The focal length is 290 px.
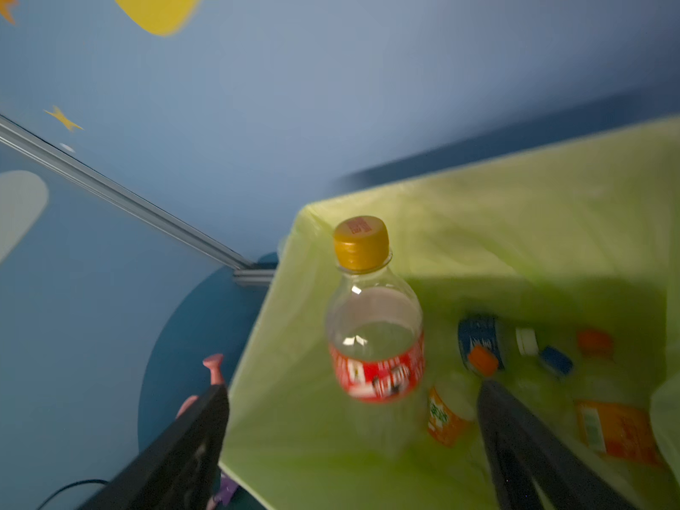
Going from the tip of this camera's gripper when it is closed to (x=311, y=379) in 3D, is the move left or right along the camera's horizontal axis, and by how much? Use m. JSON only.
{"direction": "left", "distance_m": 0.028}

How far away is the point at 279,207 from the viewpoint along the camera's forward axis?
47.9 centimetres

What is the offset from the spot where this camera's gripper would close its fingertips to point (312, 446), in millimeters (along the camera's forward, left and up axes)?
(161, 24, -109)

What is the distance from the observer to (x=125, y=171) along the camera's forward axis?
52.9cm

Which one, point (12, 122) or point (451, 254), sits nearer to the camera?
point (451, 254)

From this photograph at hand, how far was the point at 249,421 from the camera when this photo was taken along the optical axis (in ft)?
0.803

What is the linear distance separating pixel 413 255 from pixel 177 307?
638 millimetres

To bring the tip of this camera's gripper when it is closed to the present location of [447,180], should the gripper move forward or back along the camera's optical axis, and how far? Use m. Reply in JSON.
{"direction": "forward", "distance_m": 0.110}

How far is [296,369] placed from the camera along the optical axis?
0.282 meters

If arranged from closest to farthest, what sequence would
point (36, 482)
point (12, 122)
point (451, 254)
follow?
point (451, 254), point (12, 122), point (36, 482)

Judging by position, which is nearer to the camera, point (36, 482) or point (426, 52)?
point (426, 52)

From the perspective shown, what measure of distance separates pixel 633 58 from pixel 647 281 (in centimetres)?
14.4

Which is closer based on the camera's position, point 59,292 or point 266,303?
point 266,303

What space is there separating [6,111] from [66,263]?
26.0 cm

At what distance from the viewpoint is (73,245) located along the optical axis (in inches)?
22.82

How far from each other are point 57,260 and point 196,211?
268 millimetres

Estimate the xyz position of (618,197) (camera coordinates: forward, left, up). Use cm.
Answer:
(17.0, -17.0, 3.3)

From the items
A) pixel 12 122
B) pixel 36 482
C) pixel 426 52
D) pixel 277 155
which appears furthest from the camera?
pixel 36 482

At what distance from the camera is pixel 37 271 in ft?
1.787

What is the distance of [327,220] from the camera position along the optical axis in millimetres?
300

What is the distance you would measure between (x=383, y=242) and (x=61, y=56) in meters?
0.410

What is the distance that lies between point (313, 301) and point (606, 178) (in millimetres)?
244

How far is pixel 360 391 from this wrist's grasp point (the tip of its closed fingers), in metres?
0.121

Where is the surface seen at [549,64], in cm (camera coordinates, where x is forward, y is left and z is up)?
(18.5, -14.3, 12.1)

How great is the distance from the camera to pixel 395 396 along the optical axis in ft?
0.697

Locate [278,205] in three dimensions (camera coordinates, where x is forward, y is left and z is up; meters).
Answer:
(0.475, 0.101, 0.078)

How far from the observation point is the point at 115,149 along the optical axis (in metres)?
0.463
